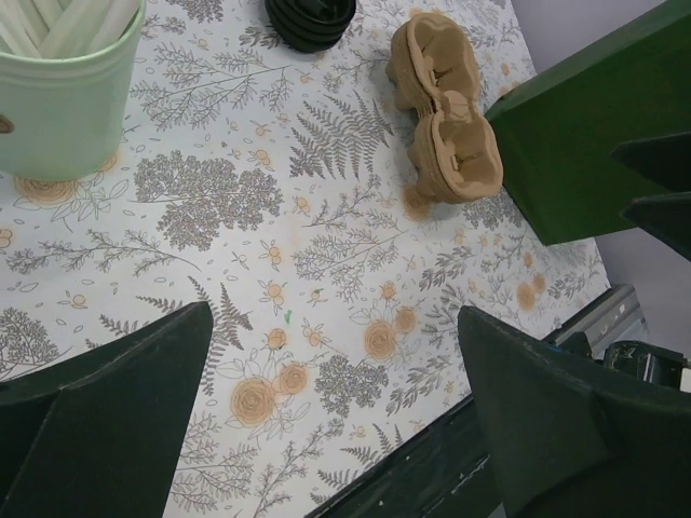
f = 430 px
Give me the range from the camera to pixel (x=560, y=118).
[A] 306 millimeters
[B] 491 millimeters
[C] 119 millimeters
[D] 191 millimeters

[B] 491 millimeters

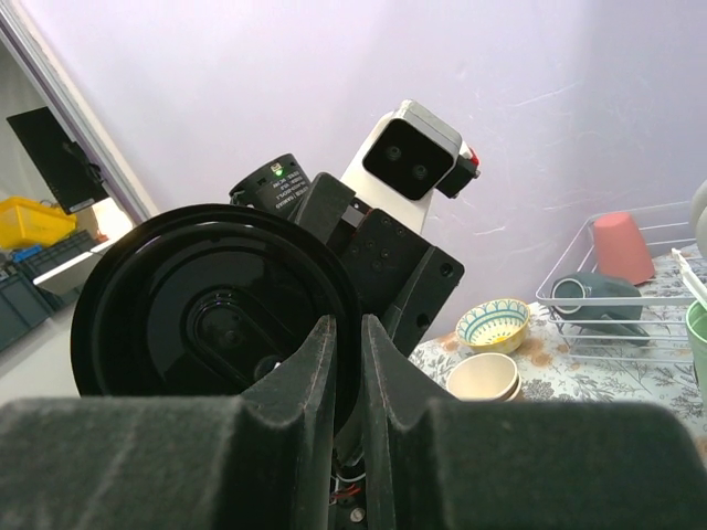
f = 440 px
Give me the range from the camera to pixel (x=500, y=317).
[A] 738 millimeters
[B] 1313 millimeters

[A] 738 millimeters

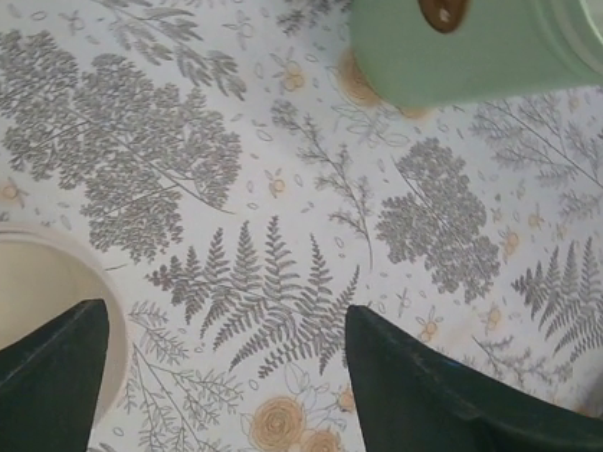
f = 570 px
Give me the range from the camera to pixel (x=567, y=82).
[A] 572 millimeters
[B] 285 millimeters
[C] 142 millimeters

[B] 285 millimeters

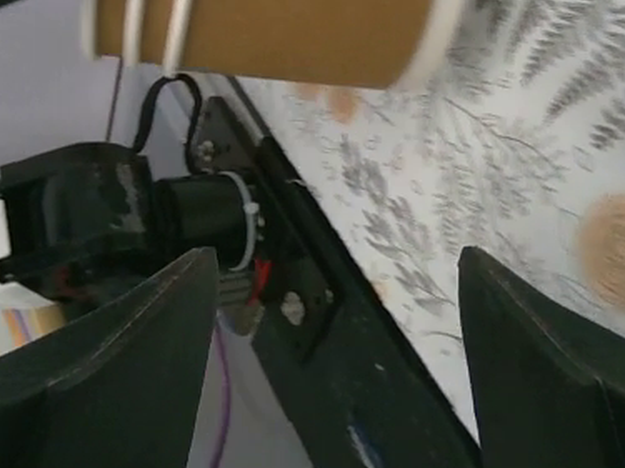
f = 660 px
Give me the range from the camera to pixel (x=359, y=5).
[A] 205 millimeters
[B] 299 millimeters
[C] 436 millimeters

[A] 205 millimeters

